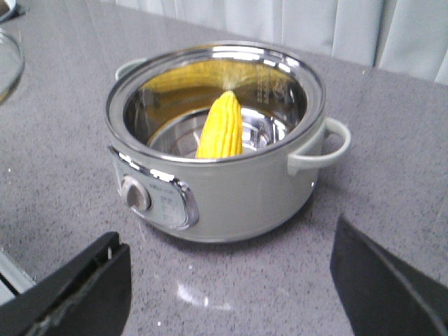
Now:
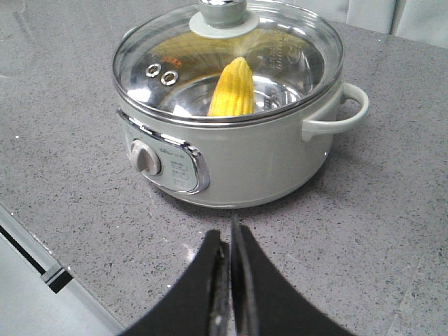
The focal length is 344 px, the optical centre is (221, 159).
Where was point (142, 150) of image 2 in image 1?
[132, 185]
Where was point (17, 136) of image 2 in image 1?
[9, 170]
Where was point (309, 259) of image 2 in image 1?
[299, 293]
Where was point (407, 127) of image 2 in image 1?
[391, 158]
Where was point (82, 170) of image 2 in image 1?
[73, 203]
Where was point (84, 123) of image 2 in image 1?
[76, 156]
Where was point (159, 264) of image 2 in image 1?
[149, 301]
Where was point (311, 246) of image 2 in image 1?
[301, 279]
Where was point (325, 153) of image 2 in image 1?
[313, 184]
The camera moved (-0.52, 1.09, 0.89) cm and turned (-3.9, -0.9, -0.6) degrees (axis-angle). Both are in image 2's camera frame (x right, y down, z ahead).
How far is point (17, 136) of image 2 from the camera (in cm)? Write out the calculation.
In image 1: (9, 170)
Lens distortion: small
With the camera's turn undone = (9, 170) rotated by (3.9, 0.9, 0.6) degrees = (16, 144)
Disparity in y = 144 − 136 = 8 px, too small to triangulate
Estimated depth ≈ 50.9 cm
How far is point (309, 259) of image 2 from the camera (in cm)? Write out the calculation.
In image 1: (299, 293)
Lens distortion: small
With the camera's turn undone = (299, 293) rotated by (3.9, 0.9, 0.6) degrees = (302, 268)
Disparity in y = 268 − 259 = 9 px, too small to triangulate
Estimated depth ≈ 34.3 cm
